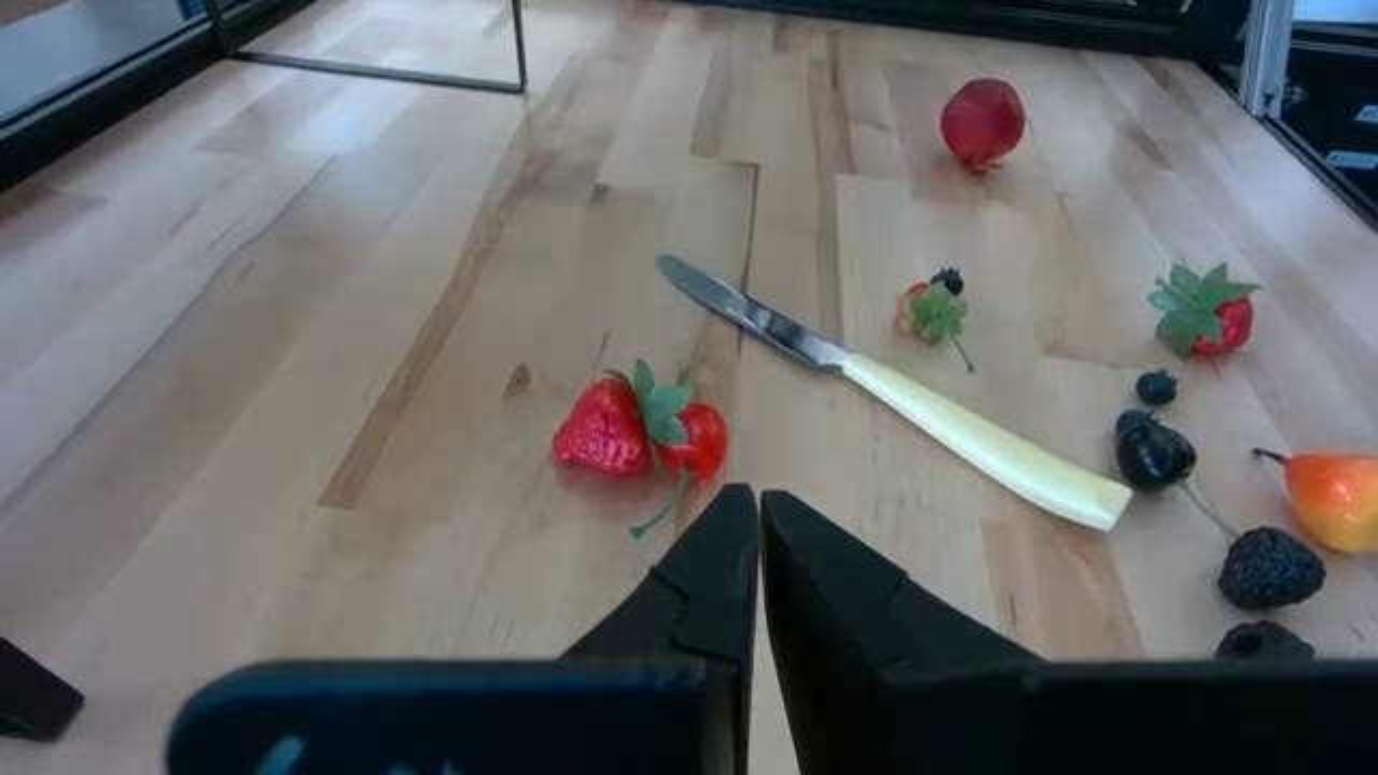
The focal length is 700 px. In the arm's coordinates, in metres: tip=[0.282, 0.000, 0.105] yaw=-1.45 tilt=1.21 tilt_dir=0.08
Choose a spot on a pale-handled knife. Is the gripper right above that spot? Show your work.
Pale-handled knife: pixel (1069, 491)
Going straight down, the gripper lands at: (700, 774)
Error right in the image ≈ 0.123 m
Error up in the image ≈ 0.086 m
Image right, in the arm's axes = (cos(yaw), sin(yaw)) = (cos(-1.45), sin(-1.45)) = (0.121, -0.993)
Image up, in the arm's axes = (-sin(yaw), cos(yaw)) = (0.993, 0.121)
Move = error right · image right + error up · image up = 0.123 · (0.121, -0.993) + 0.086 · (0.993, 0.121) = (0.100, -0.112) m
Goal = tip + move = (0.282, 0.000) + (0.100, -0.112) = (0.382, -0.112) m
Distance to move = √(0.100² + (-0.112)²) = 0.150 m
Lined up (within 0.02 m)? 0.150 ≥ 0.02, so no
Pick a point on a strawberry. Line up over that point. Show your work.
Strawberry: pixel (1202, 304)
Going straight down, the gripper lands at: (700, 774)
Error right in the image ≈ 0.216 m
Error up in the image ≈ 0.182 m
Image right, in the arm's axes = (cos(yaw), sin(yaw)) = (cos(-1.45), sin(-1.45)) = (0.121, -0.993)
Image up, in the arm's axes = (-sin(yaw), cos(yaw)) = (0.993, 0.121)
Move = error right · image right + error up · image up = 0.216 · (0.121, -0.993) + 0.182 · (0.993, 0.121) = (0.207, -0.192) m
Goal = tip + move = (0.282, 0.000) + (0.207, -0.192) = (0.489, -0.192) m
Distance to move = √(0.207² + (-0.192)²) = 0.282 m
Lined up to begin with (within 0.02 m)? 0.282 ≥ 0.02, so no
